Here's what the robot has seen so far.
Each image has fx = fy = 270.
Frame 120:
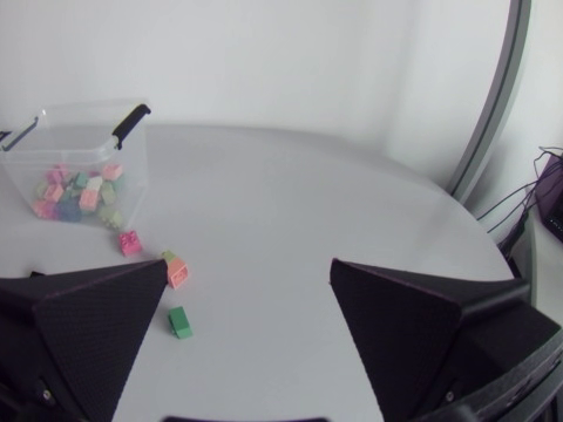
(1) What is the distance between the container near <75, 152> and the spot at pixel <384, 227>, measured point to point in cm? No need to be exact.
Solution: 53 centimeters.
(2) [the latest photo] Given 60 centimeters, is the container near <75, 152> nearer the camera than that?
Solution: Yes.
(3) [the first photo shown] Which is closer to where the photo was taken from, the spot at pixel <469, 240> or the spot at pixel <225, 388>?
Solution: The spot at pixel <225, 388>.
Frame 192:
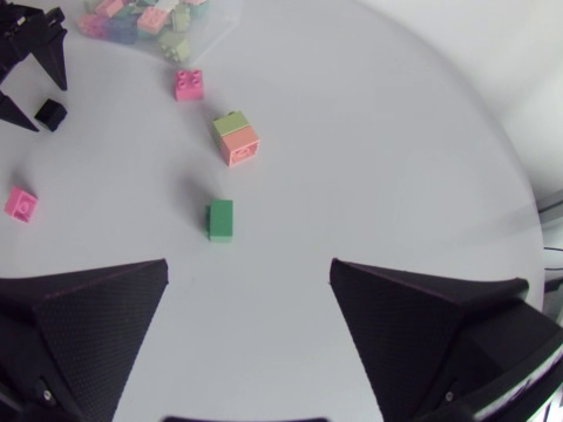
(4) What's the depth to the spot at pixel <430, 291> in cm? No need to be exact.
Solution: 5 centimeters.
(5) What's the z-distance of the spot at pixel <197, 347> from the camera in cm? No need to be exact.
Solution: 21 centimeters.
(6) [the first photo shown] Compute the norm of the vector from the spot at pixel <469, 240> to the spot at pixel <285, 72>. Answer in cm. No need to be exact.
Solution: 61 centimeters.
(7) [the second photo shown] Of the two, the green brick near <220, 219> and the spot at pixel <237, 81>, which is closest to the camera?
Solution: The green brick near <220, 219>.
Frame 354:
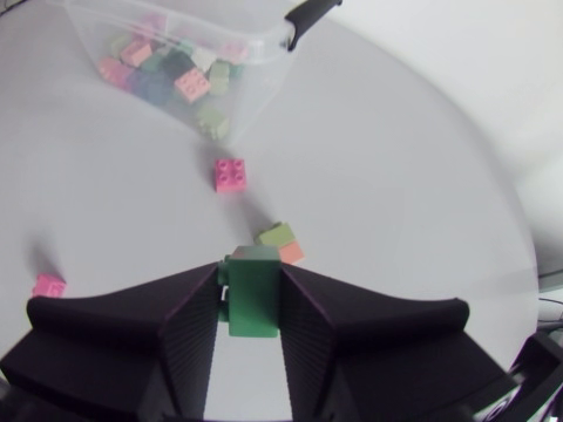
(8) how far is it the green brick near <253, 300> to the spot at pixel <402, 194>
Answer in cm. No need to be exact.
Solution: 31 centimeters.
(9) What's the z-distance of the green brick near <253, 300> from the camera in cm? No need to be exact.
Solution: 9 centimeters.
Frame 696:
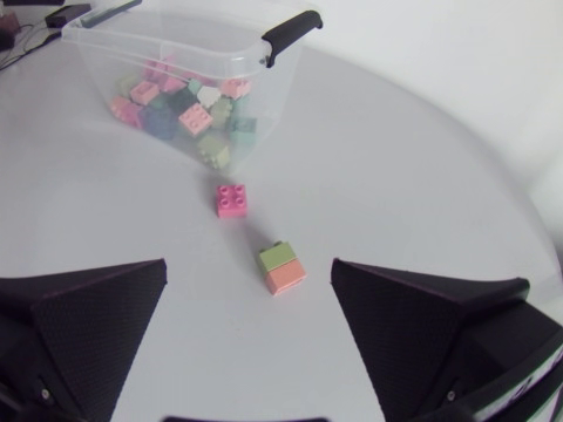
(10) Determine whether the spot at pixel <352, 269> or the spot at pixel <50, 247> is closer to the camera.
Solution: The spot at pixel <352, 269>.
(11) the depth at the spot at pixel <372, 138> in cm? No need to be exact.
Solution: 39 centimeters.
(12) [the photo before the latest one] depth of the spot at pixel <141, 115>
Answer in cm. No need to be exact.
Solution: 29 centimeters.
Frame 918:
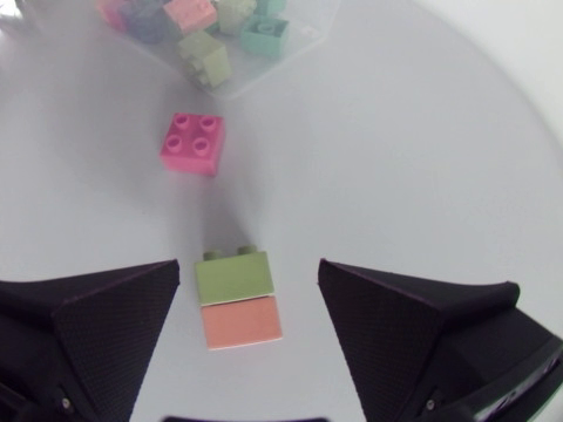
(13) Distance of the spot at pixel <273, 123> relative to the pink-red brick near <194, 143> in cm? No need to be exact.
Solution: 6 centimeters.
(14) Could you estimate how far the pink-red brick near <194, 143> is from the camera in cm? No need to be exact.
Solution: 14 centimeters.
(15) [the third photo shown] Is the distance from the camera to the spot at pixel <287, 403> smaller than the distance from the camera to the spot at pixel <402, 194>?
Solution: Yes.
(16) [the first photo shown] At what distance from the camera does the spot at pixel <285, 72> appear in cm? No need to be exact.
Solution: 62 centimeters.
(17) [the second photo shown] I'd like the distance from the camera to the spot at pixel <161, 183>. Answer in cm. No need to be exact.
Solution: 24 centimeters.
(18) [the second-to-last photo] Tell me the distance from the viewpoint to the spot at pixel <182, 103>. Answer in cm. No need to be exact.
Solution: 23 centimeters.
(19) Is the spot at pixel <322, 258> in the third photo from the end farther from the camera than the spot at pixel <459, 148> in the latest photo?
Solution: Yes.
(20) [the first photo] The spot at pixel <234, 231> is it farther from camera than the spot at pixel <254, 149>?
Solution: No.
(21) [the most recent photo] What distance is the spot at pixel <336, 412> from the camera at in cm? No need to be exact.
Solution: 12 centimeters.
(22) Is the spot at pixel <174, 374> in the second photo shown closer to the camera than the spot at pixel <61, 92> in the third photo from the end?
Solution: Yes.
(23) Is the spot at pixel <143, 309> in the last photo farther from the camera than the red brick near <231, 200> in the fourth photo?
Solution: No.
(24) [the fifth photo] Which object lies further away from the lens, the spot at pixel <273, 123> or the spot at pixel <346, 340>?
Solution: The spot at pixel <273, 123>.
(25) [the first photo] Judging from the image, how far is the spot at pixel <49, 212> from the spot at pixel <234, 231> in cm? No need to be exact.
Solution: 37 centimeters.
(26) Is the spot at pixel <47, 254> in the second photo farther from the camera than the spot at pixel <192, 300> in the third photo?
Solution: Yes.
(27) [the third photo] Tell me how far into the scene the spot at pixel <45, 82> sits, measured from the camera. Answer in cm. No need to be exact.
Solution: 26 centimeters.
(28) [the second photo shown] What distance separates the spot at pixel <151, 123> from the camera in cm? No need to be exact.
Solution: 26 centimeters.
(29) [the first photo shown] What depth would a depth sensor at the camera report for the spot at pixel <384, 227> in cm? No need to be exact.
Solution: 50 centimeters.
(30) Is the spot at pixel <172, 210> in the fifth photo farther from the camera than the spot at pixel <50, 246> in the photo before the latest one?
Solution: No.
